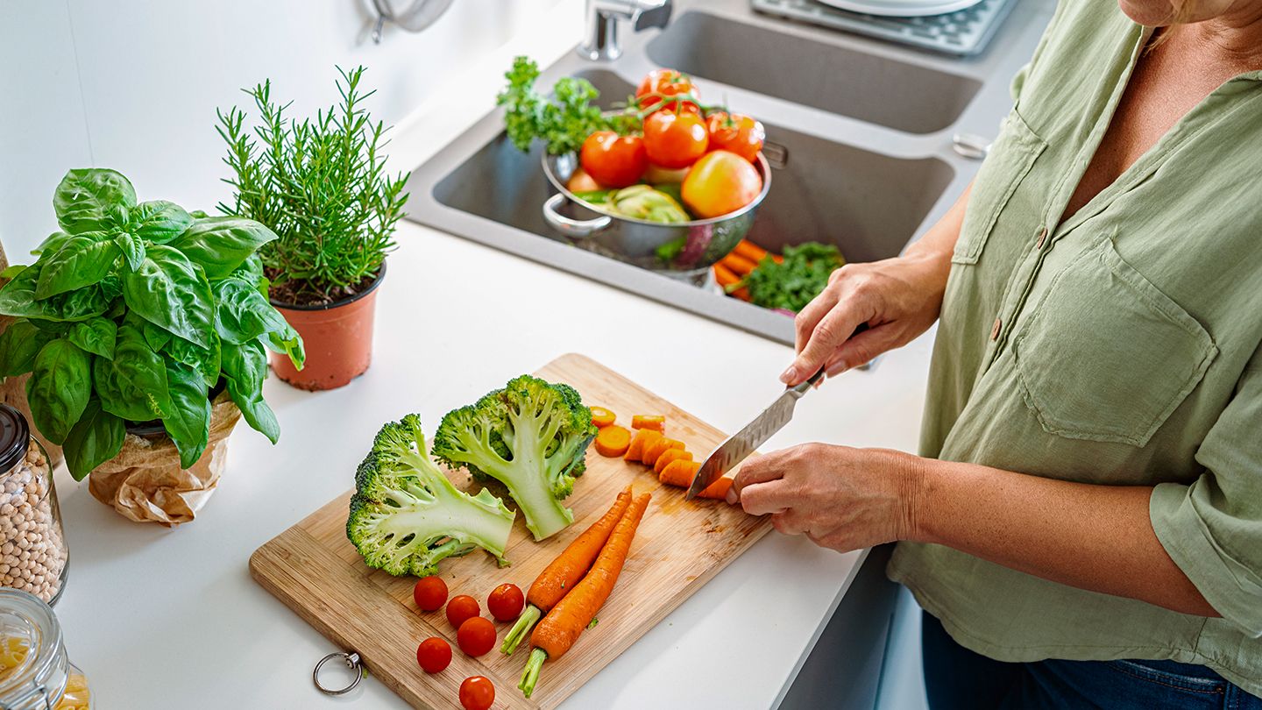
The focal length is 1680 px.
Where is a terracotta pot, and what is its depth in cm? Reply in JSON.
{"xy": [331, 340], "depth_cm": 137.9}
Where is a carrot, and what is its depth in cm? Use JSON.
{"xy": [584, 599], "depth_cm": 122.8}
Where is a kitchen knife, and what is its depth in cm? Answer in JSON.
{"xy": [750, 436], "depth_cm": 134.9}
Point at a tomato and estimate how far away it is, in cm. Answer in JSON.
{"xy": [720, 185], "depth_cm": 168.2}
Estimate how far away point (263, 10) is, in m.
1.52
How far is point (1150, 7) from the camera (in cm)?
114.5
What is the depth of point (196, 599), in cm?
124.1
